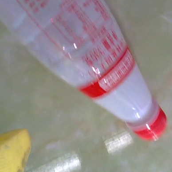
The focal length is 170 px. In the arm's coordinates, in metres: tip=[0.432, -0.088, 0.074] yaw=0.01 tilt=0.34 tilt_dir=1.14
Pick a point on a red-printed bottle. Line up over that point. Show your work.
Red-printed bottle: at (98, 50)
Going straight down, the gripper lands at: (100, 101)
Offset right in the picture ≈ -0.005 m
Offset up in the picture ≈ 0.046 m
Picture right, in the arm's axes = (cos(yaw), sin(yaw)) = (cos(0.01), sin(0.01)) = (1.000, 0.010)
Picture up, in the arm's axes = (-sin(yaw), cos(yaw)) = (-0.010, 1.000)
Move = offset right × picture right + offset up × picture up = -0.005 × (1.000, 0.010) + 0.046 × (-0.010, 1.000) = (-0.005, 0.046) m
Target = tip + move = (0.432, -0.088) + (-0.005, 0.046) = (0.427, -0.042) m
Distance to move = √((-0.005)² + 0.046²) = 0.046 m
Lined up before moving (within 0.02 m)? 0.046 ≥ 0.02, so no
